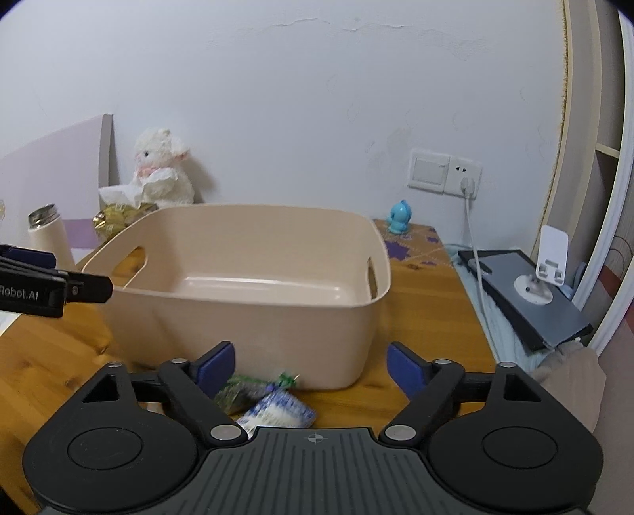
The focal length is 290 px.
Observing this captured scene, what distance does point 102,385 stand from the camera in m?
0.069

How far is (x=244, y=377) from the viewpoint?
237mm

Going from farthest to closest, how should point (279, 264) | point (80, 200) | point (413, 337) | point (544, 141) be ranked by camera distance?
1. point (80, 200)
2. point (544, 141)
3. point (279, 264)
4. point (413, 337)

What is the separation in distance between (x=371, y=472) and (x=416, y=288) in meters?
0.425

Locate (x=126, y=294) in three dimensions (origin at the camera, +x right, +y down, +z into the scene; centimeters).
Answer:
(-15.5, 1.4, 20.8)

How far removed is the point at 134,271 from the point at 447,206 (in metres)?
0.687

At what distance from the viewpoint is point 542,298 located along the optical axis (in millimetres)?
483

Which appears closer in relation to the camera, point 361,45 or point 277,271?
point 277,271

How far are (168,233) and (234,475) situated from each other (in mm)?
410

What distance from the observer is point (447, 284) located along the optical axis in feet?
1.510

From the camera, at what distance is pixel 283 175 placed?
2.176 feet

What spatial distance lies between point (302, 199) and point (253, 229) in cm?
32.2

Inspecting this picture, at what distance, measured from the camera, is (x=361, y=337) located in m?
0.232

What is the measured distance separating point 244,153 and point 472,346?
611 millimetres

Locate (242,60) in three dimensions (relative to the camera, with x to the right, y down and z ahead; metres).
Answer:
(-0.162, -0.488, 0.519)

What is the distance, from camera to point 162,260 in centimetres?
39.0

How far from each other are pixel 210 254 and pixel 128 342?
0.194 metres

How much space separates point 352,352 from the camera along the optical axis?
0.788ft

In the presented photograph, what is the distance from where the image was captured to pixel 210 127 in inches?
24.12

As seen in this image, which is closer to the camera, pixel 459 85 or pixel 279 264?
pixel 279 264

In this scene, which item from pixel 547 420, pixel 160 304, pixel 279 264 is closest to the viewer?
pixel 547 420

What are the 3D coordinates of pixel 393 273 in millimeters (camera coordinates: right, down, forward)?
(130, -7, 481)

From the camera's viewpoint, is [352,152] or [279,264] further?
[352,152]
